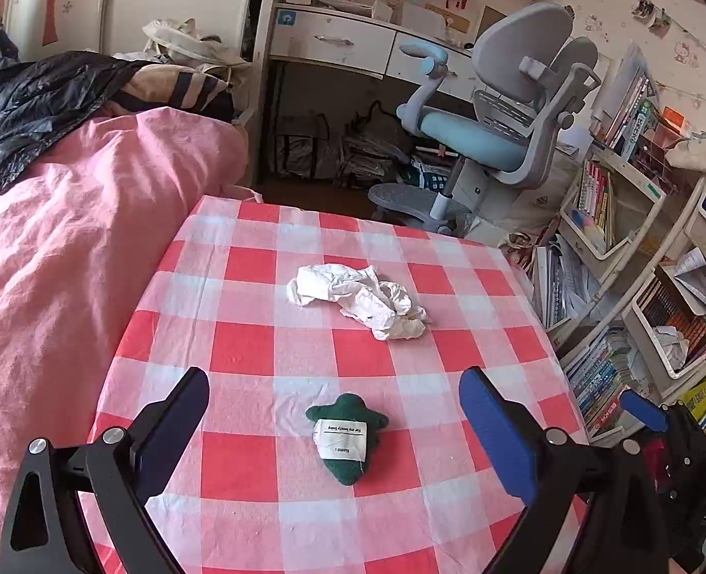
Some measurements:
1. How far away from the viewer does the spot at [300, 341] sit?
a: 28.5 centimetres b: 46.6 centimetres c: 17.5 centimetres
a
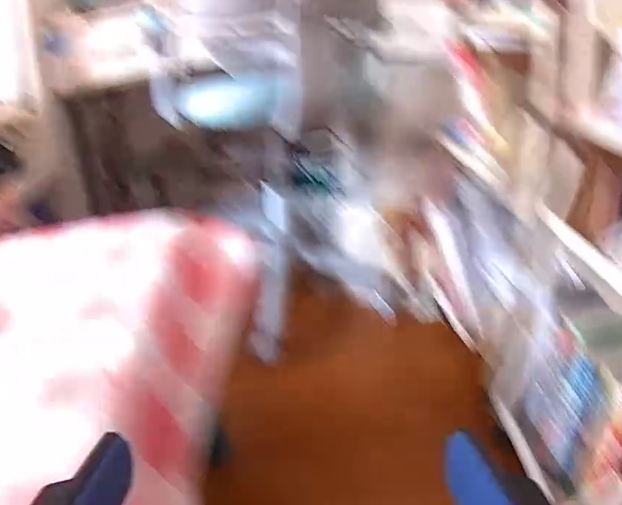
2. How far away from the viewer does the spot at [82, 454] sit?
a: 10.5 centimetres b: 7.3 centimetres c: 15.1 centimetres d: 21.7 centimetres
d
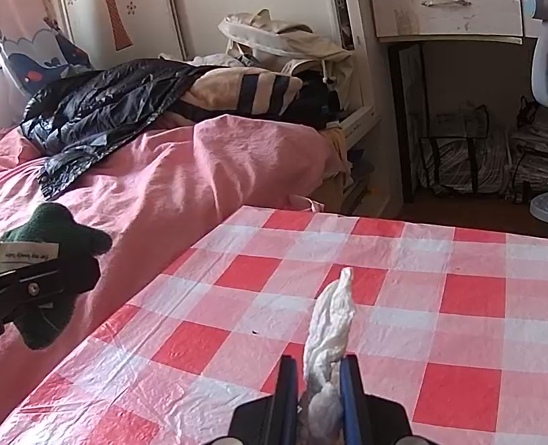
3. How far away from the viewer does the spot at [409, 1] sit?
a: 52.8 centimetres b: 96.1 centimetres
b
